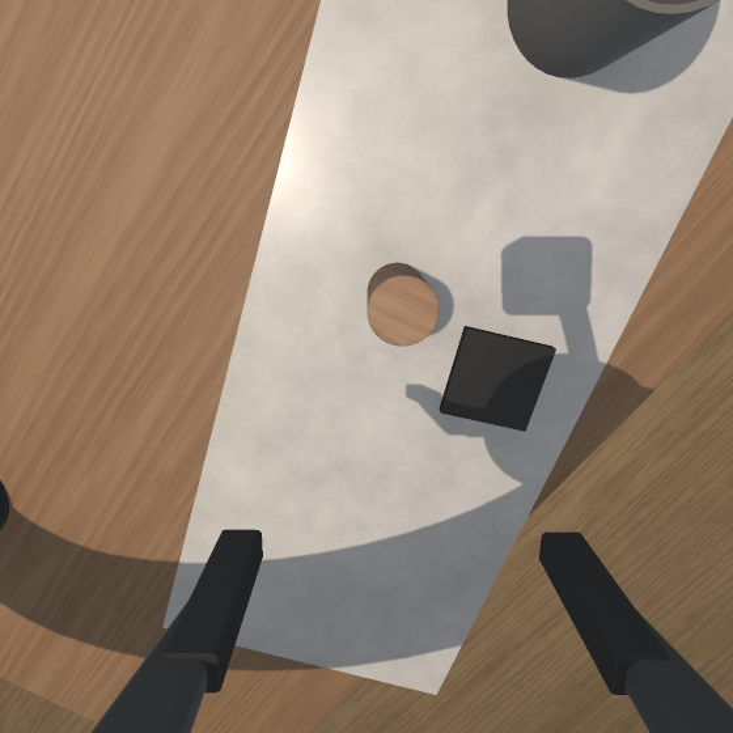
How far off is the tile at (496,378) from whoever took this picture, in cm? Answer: 33.2cm.
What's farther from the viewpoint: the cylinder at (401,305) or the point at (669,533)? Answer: The point at (669,533) is more distant.
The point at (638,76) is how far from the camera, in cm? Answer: Close to 28.2cm.
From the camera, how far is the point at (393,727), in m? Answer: 1.401m, roughly.
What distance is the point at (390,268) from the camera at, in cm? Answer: That's 29.0cm.
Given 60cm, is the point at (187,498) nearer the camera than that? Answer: Yes
